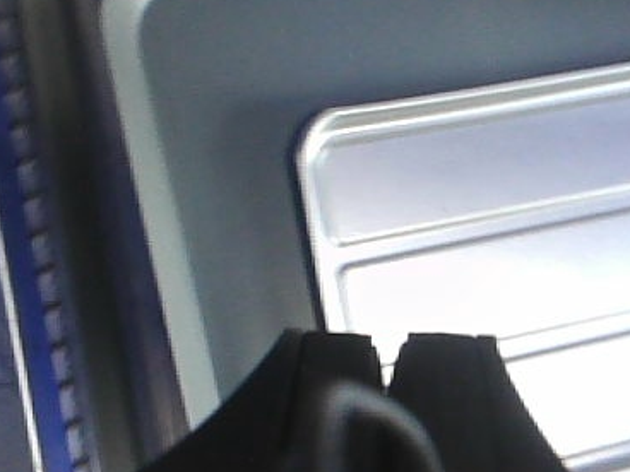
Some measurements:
Query: Nearer to camera: the spot at (442, 423), or the spot at (567, 293)?
Result: Between the spot at (442, 423) and the spot at (567, 293), the lens is nearest to the spot at (442, 423).
Query: How far does the spot at (456, 89) lie from the point of view of this shot?
Result: Judging by eye, the spot at (456, 89) is 30.7 centimeters from the camera.
Query: Taking depth into account, what's the distance between the spot at (567, 293) and the spot at (504, 16)?
Result: distance from the spot at (567, 293) to the spot at (504, 16) is roughly 10.8 centimeters
Query: Is the spot at (435, 466) more than 13 centimeters from where the picture was taken?
Result: no
Query: What's the camera depth reading for the spot at (504, 16)?
Result: Measured from the camera, the spot at (504, 16) is 31.7 centimeters away.
Query: is the spot at (553, 349) further away than 48 centimeters from cam
Result: no
